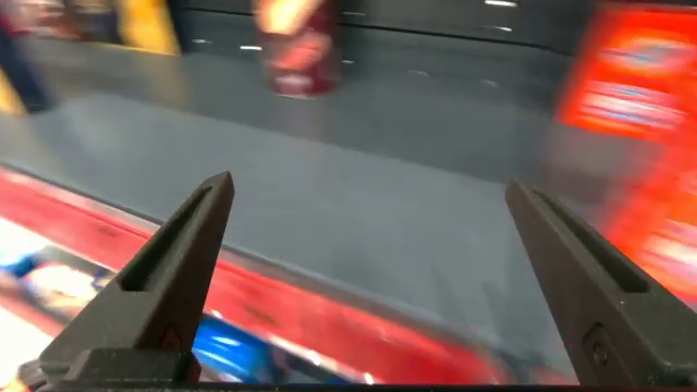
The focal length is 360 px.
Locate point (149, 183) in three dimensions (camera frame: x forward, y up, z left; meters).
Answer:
(0.286, 0.010, 0.159)

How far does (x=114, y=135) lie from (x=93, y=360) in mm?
347

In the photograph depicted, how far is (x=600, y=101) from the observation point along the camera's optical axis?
0.35 meters

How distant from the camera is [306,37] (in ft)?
1.24

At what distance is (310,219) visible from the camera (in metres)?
0.26

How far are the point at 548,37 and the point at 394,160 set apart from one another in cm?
23.8

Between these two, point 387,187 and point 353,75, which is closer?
point 387,187

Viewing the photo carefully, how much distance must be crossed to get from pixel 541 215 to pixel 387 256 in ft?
0.45

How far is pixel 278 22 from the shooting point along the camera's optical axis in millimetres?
362

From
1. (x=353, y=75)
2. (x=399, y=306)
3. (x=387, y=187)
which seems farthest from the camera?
(x=353, y=75)

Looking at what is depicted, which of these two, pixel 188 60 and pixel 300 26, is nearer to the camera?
pixel 300 26

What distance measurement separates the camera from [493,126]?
365 millimetres

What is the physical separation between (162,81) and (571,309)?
484 mm

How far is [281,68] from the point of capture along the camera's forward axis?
0.39 metres

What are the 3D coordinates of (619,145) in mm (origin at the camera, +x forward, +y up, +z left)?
(340, 49, -262)

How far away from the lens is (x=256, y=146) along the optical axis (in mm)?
328

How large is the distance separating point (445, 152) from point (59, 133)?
1.232ft

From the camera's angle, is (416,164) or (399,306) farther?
(416,164)

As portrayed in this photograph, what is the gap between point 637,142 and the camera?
1.134 feet

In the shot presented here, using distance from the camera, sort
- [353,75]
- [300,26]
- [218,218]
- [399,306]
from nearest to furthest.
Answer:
[218,218]
[399,306]
[300,26]
[353,75]

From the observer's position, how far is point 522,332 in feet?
0.64

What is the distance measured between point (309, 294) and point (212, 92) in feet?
0.95

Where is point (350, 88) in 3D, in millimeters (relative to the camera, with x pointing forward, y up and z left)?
(428, 129, -4)
